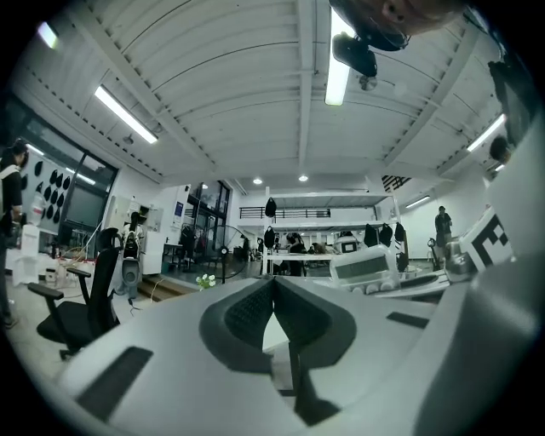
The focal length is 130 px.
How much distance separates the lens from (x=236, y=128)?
1.76m

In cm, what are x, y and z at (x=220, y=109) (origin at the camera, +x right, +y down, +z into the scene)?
(-71.3, -148.4, 140.8)

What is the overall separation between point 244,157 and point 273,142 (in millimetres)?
702

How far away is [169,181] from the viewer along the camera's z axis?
295.6cm

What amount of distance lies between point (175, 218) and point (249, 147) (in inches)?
130.72

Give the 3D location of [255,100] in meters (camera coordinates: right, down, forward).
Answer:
(-0.214, -1.499, 1.329)

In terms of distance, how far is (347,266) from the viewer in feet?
0.54

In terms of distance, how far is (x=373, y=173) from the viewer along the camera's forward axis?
7.212 ft

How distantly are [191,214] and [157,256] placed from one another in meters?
2.60

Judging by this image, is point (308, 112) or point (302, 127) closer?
point (308, 112)

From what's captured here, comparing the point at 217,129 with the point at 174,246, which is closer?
the point at 217,129

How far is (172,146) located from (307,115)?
2.49 meters

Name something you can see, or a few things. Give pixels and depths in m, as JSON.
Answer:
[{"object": "calculator", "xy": [366, 266], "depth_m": 0.146}]

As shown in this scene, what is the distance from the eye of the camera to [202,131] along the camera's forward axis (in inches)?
69.03

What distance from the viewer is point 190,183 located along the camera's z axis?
292.9cm

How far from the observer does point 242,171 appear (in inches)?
103.76

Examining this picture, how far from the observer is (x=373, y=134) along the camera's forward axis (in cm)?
164.8
